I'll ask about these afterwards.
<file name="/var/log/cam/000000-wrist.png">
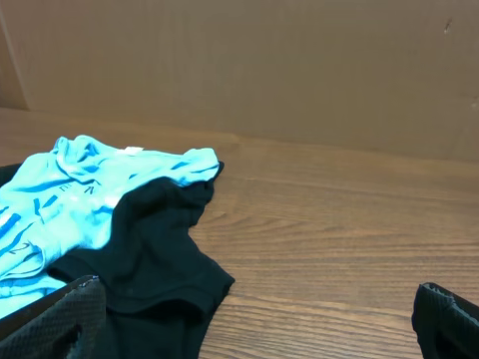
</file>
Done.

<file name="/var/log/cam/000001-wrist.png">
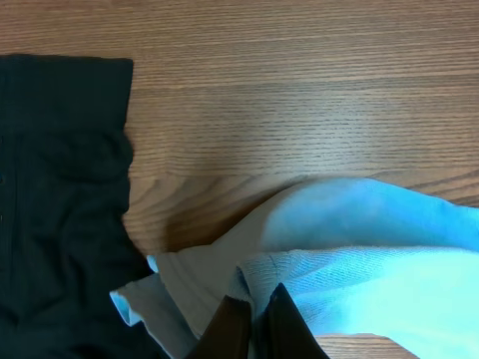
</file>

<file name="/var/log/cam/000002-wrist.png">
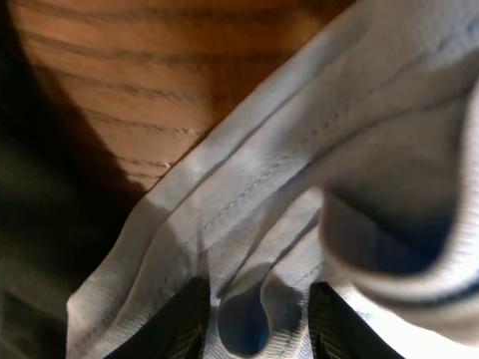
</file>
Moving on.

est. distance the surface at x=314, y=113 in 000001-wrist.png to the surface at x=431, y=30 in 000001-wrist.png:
5.6 inches
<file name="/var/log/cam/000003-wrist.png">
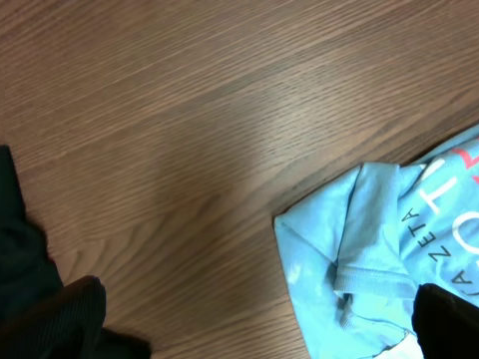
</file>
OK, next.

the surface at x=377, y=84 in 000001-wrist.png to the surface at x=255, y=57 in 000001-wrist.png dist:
4.8 inches
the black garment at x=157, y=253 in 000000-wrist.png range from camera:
12.4 inches
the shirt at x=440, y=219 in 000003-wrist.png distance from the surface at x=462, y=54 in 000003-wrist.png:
6.3 inches
